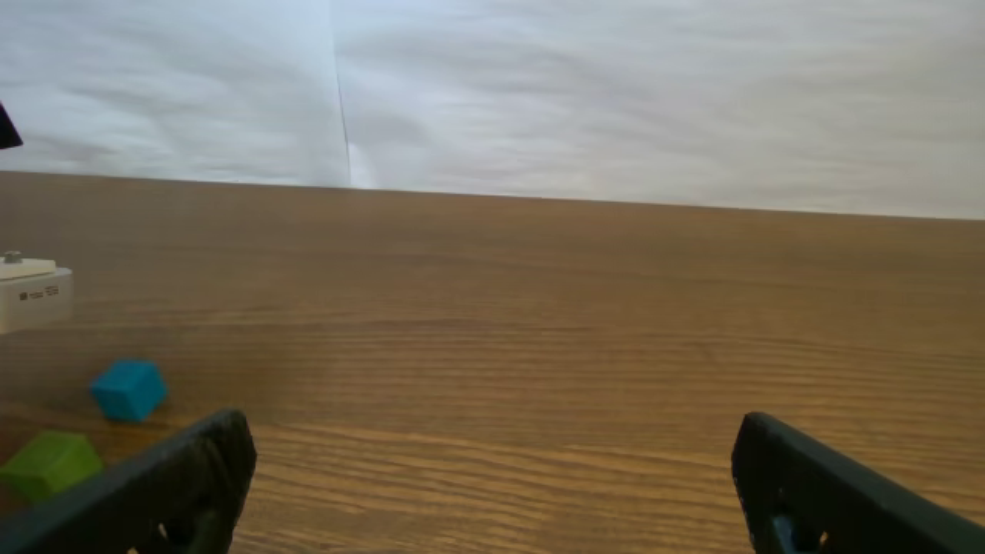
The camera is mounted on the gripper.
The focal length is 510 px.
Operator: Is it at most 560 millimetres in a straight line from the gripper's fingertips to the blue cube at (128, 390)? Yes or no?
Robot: Yes
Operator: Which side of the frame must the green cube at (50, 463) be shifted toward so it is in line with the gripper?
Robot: Right
